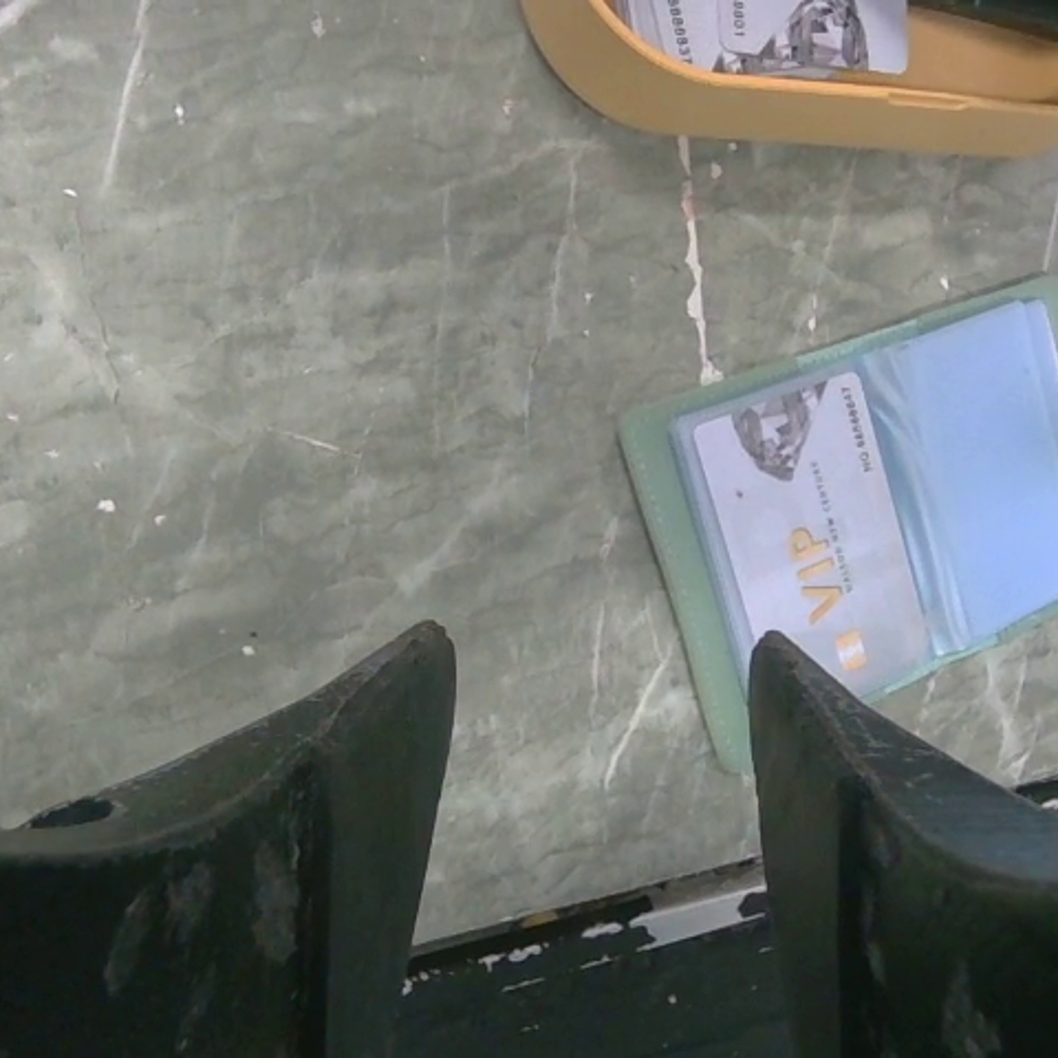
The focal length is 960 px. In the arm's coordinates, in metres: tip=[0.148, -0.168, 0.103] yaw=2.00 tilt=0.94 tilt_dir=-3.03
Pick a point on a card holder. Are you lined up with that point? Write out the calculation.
Card holder: pixel (871, 486)
Going straight down, the gripper lands at: (460, 597)
Gap right in the image ≈ 0.114 m
Gap up in the image ≈ 0.031 m
Image right, in the arm's axes = (cos(yaw), sin(yaw)) = (cos(2.00), sin(2.00)) = (-0.416, 0.909)
Image up, in the arm's axes = (-sin(yaw), cos(yaw)) = (-0.909, -0.416)
Move = gap right * image right + gap up * image up = 0.114 * (-0.416, 0.909) + 0.031 * (-0.909, -0.416) = (-0.076, 0.091) m
New position = tip + move = (0.148, -0.168) + (-0.076, 0.091) = (0.072, -0.077) m
Length of the move = sqrt((-0.076)^2 + 0.091^2) = 0.119 m
Lined up (within 0.02 m)? 0.119 >= 0.02, so no
